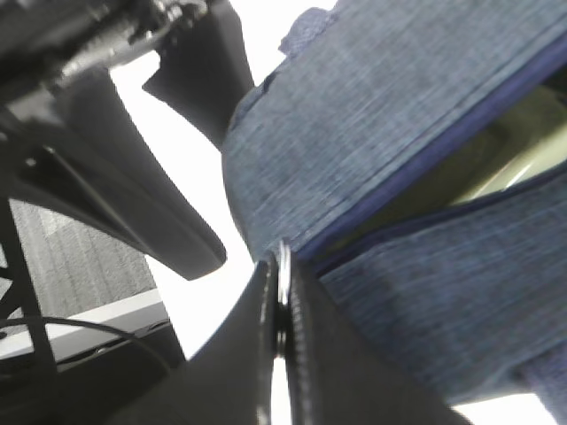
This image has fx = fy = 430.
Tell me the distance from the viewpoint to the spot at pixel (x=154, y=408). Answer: Roughly 5.9 centimeters from the viewpoint.
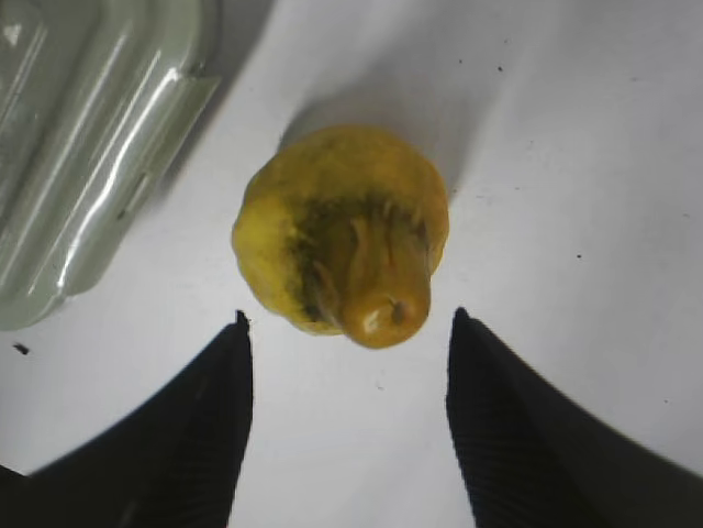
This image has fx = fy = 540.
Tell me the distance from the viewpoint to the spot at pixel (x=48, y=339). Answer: Roughly 24.7 centimeters from the viewpoint.
